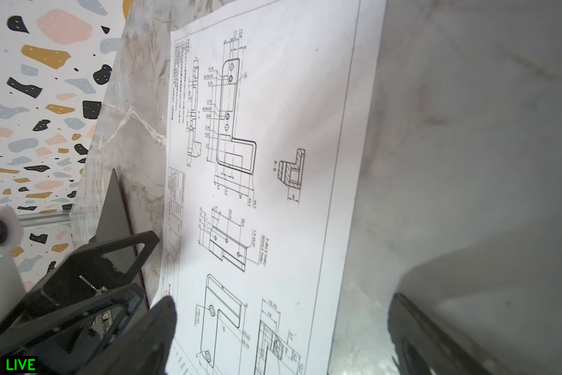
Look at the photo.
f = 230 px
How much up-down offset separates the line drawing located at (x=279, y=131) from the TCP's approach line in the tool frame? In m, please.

up by 0.048 metres

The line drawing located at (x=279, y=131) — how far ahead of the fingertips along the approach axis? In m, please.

around 0.070 metres

